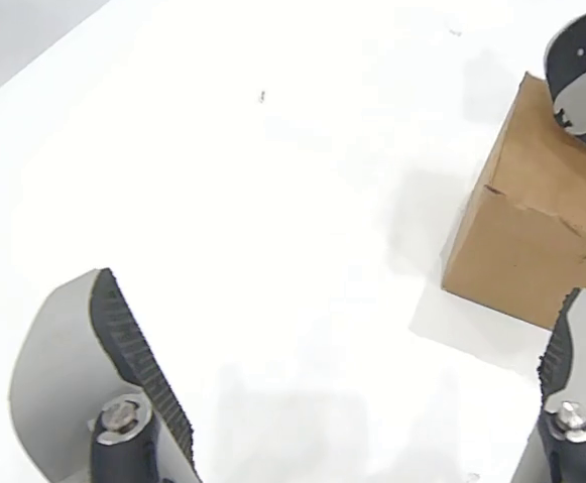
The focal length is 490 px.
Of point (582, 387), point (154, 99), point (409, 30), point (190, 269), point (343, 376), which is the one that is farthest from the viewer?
point (409, 30)

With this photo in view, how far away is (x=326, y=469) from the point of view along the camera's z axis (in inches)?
8.18

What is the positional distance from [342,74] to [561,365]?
0.953 ft

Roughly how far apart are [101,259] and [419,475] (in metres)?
0.195

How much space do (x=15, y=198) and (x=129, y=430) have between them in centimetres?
25.7

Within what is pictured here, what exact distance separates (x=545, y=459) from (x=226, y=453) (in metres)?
0.169

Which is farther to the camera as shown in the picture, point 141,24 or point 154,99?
point 141,24

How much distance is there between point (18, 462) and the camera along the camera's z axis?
217mm

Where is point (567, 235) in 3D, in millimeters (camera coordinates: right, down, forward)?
(113, -4, 186)

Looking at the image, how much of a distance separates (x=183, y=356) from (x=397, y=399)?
106 millimetres

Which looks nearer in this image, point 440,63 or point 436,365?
point 436,365

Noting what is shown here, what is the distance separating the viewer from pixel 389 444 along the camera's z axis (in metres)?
0.212

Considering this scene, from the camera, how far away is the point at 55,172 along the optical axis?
0.996 feet

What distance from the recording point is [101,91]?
1.111 ft

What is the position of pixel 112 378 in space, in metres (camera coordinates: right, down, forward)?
(-0.030, 0.023, 0.083)

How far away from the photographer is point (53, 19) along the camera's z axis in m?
1.488

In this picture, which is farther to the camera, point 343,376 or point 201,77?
point 201,77

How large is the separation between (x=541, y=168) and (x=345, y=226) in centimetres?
11.4

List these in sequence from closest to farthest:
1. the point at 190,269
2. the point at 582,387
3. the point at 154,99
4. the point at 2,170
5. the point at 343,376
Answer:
the point at 582,387 → the point at 343,376 → the point at 190,269 → the point at 2,170 → the point at 154,99

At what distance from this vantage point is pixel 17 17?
1.500 m

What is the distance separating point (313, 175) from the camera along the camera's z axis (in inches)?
11.73

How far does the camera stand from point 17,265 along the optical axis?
27.1 cm

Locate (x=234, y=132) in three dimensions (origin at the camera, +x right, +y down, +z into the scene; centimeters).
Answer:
(-3.5, -6.7, 31.8)
